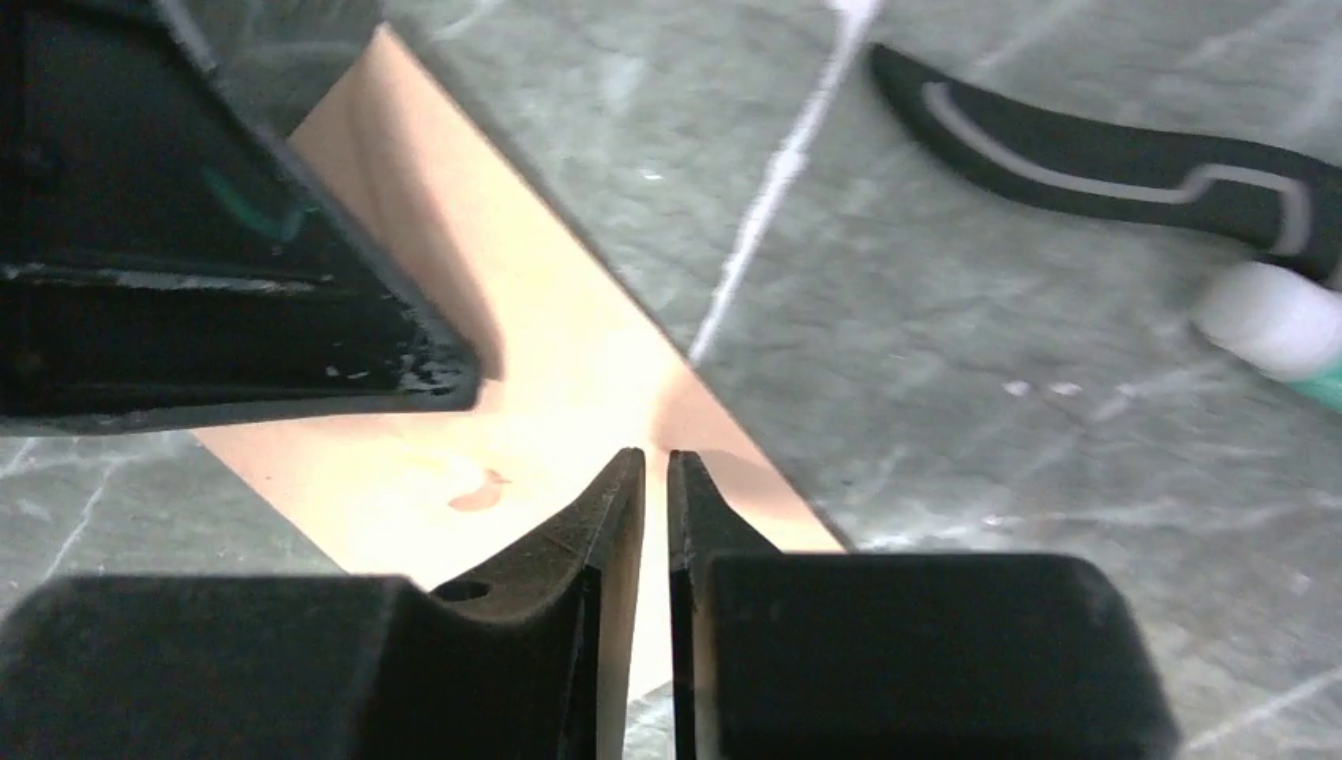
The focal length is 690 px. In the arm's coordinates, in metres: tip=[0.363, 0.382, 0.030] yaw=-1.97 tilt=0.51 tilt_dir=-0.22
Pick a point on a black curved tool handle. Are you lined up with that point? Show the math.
Black curved tool handle: pixel (1246, 190)
Spot straight below the gripper: (665, 433)
Gap right in the picture ≈ 0.111 m
Gap up in the picture ≈ 0.056 m
Picture right, in the arm's axes = (cos(yaw), sin(yaw)) = (cos(-1.97), sin(-1.97)) = (-0.389, -0.921)
Picture up, in the arm's axes = (-sin(yaw), cos(yaw)) = (0.921, -0.389)
Move = gap right * picture right + gap up * picture up = 0.111 * (-0.389, -0.921) + 0.056 * (0.921, -0.389) = (0.008, -0.124) m
New position = tip + move = (0.363, 0.382) + (0.008, -0.124) = (0.371, 0.258) m
Length of the move = sqrt(0.008^2 + (-0.124)^2) = 0.124 m
Lined up (within 0.02 m)? 0.124 >= 0.02, so no
